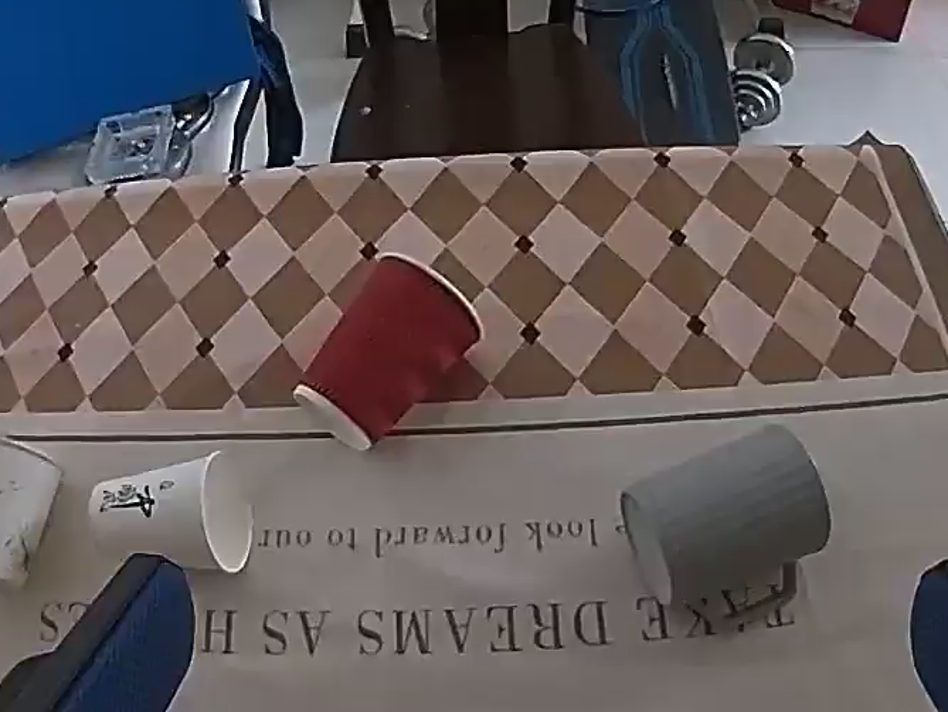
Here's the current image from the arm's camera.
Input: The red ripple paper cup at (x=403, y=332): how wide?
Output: 7.9 centimeters
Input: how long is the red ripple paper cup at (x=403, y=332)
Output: 12.4 centimeters
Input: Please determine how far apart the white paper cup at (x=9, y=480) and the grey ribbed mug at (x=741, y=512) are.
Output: 46.3 centimeters
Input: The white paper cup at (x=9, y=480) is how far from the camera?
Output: 48.8 centimeters
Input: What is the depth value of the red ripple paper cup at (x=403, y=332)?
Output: 55.5 centimeters
